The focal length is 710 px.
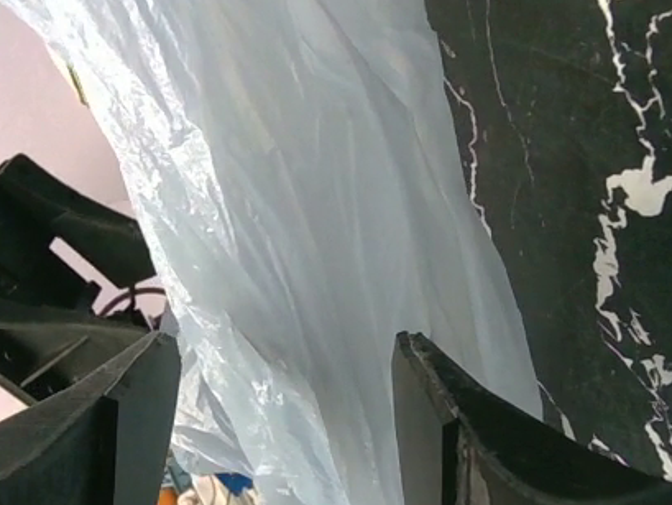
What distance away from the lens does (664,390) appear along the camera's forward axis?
5.57 inches

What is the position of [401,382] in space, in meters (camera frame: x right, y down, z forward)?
(0.012, 0.023, 0.127)

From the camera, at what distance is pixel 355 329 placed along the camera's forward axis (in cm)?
17.8

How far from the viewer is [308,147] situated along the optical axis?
0.549 feet

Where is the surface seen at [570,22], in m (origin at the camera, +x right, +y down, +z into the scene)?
(0.039, -0.038, 0.119)

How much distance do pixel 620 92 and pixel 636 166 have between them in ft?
0.043

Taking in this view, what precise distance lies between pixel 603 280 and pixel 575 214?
0.014 metres

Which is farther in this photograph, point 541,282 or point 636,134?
point 541,282

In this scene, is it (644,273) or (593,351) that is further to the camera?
(593,351)

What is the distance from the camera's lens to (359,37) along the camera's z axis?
0.162m

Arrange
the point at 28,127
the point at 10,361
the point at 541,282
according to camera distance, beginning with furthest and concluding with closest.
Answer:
the point at 28,127 → the point at 10,361 → the point at 541,282

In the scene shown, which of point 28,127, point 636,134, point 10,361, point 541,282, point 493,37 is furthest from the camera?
point 28,127

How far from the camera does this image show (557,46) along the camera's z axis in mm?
124

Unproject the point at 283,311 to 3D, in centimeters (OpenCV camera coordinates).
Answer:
(-1.3, 1.5, 17.6)

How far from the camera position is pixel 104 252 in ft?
1.355

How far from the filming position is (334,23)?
161 millimetres

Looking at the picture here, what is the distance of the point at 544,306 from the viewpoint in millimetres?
168

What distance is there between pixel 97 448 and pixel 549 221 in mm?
101

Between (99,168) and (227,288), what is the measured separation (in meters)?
0.765

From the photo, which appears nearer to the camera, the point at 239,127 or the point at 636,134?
the point at 636,134

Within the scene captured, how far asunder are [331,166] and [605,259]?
6.5 cm

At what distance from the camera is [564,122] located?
132mm
